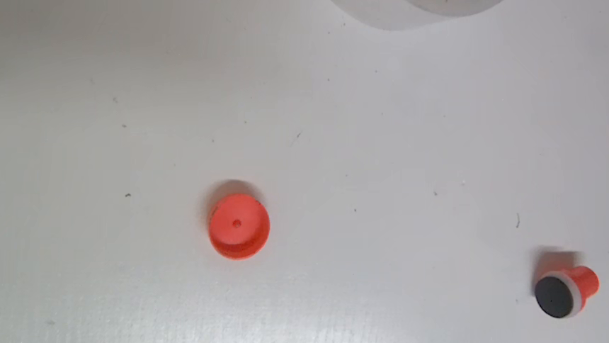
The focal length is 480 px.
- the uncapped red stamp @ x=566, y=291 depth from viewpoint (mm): 268
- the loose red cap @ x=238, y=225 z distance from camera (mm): 206
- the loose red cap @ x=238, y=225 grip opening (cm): 3
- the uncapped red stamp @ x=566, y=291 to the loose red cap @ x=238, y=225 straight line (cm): 19
